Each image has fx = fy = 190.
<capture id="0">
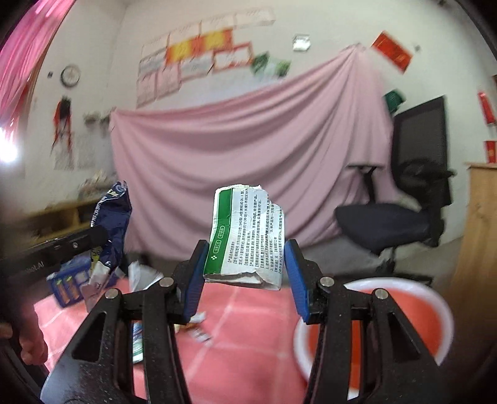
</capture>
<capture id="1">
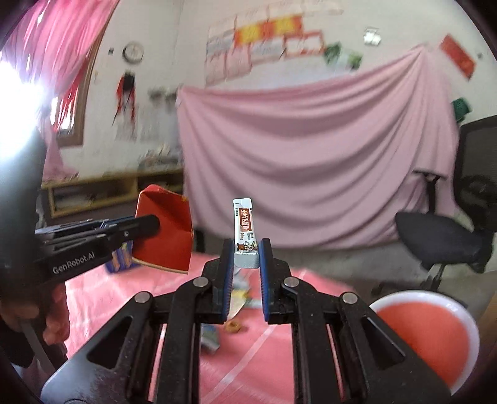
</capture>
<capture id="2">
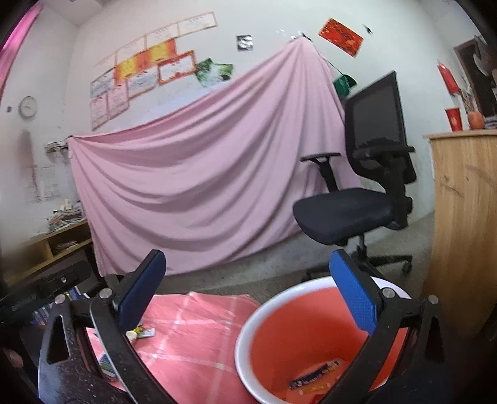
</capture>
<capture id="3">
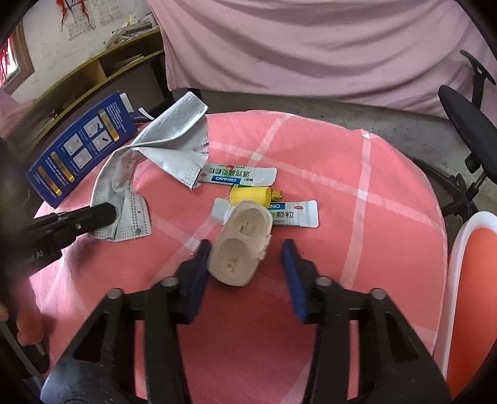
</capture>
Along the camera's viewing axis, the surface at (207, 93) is 1143mm out.
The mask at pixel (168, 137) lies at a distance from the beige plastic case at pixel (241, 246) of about 100mm.
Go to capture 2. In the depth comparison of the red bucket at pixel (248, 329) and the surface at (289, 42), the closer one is the red bucket at pixel (248, 329).
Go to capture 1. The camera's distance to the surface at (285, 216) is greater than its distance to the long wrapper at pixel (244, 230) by 961mm.
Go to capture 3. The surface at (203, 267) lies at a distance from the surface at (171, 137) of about 103mm.
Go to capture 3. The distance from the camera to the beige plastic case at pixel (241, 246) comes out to 108mm.
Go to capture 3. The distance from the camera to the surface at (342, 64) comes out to 578mm.
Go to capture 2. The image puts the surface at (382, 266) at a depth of 832mm.
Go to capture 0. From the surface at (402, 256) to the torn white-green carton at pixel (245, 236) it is 1454mm.
